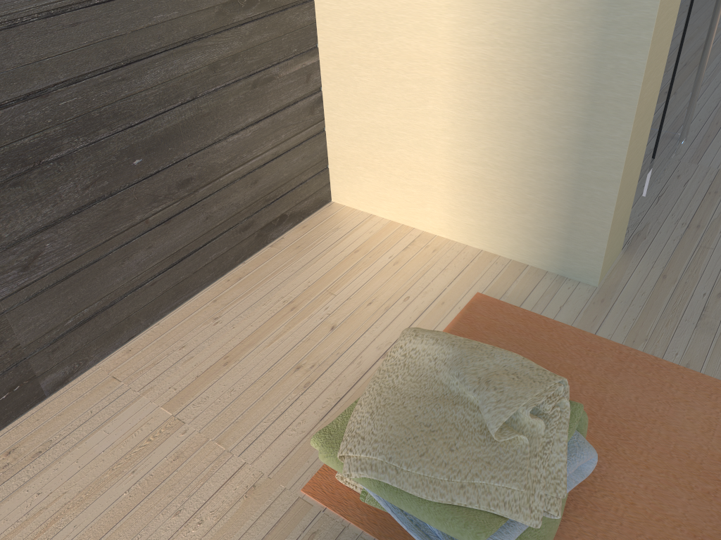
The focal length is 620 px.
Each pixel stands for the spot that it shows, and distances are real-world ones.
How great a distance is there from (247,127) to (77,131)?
0.48 meters

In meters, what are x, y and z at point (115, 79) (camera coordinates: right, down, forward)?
(-0.51, -0.39, 1.29)

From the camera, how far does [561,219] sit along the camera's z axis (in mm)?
1590

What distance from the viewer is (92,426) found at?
1.33m

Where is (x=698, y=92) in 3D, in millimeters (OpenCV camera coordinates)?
(1178, -620, 2178)

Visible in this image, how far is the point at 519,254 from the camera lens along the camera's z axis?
172cm

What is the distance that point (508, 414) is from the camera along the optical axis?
3.38 feet

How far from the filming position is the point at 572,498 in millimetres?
1132

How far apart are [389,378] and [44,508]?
0.69 m

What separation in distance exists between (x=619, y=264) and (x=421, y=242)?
547 millimetres

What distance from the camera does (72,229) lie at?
4.32ft

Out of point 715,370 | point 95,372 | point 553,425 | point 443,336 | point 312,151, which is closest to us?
point 553,425

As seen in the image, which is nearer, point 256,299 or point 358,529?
point 358,529

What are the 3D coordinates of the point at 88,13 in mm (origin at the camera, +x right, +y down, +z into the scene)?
(-523, -494, 1201)

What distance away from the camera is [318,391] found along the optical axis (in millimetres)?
1376

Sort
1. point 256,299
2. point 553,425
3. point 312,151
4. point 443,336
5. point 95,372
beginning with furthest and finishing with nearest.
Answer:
point 312,151, point 256,299, point 95,372, point 443,336, point 553,425

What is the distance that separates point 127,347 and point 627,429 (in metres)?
1.15

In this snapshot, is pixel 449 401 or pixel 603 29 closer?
pixel 449 401

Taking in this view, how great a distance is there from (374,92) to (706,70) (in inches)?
78.1

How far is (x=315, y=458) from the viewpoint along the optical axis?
1.23 meters

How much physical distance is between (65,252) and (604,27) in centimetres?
123

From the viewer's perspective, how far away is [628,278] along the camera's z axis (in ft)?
5.41

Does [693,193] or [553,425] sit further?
[693,193]
